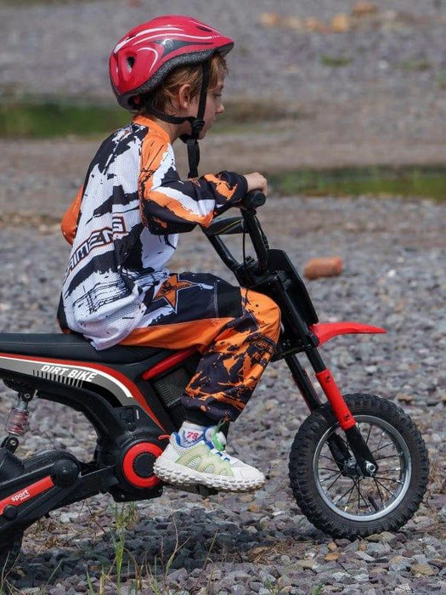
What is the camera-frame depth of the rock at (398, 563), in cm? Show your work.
Edge pixels: (389, 563), (410, 563)
True size across the view ≈ 8.7 cm
Size in pixels = 410 - 389 = 21 px
Focal length ≈ 2540 px
Distance = focal length · true size / size in pixels = 2540 · 8.7 / 21 = 1052.3 cm
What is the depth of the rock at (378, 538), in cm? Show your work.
Edge pixels: (367, 536), (395, 538)
True size across the view ≈ 12.0 cm
Size in pixels = √((395 - 367)² + (538 - 536)²) = 28 px
Distance = focal length · true size / size in pixels = 2540 · 12.0 / 28 = 1088.6 cm
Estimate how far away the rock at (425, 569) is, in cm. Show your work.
Edge pixels: (410, 568), (436, 570)
True size across the view ≈ 10.2 cm
Size in pixels = √((436 - 410)² + (570 - 568)²) = 26 px
Distance = focal length · true size / size in pixels = 2540 · 10.2 / 26 = 996.5 cm
